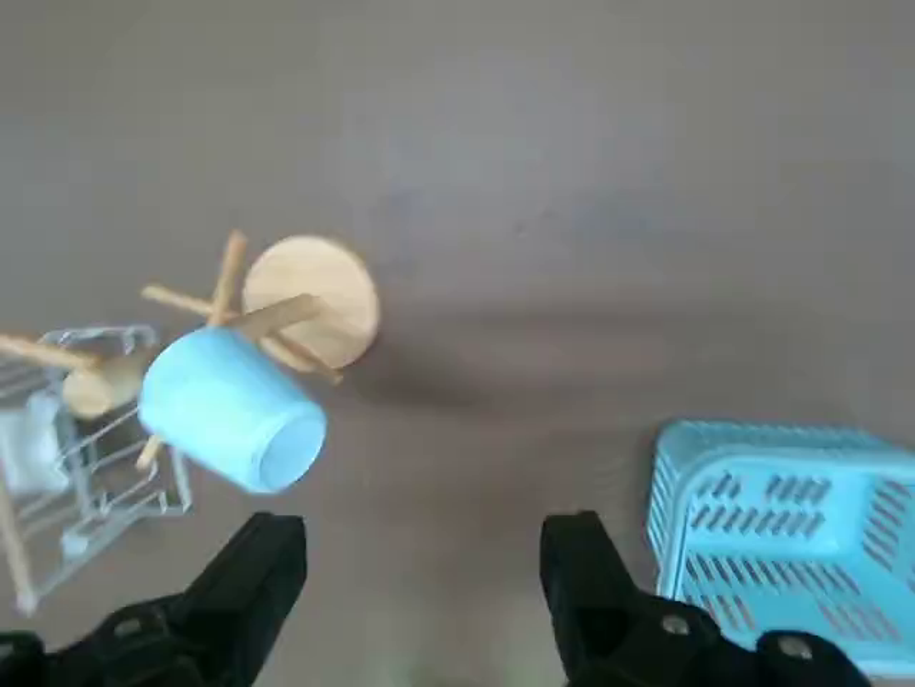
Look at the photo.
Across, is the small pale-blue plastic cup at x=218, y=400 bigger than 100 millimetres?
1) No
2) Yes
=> 1
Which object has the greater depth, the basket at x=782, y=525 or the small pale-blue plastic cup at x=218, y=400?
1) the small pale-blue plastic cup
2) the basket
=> 2
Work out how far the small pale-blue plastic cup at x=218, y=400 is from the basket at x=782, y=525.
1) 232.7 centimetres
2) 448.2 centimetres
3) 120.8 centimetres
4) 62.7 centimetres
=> 4
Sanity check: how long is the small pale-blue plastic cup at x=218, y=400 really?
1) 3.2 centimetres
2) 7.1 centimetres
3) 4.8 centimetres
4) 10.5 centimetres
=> 4
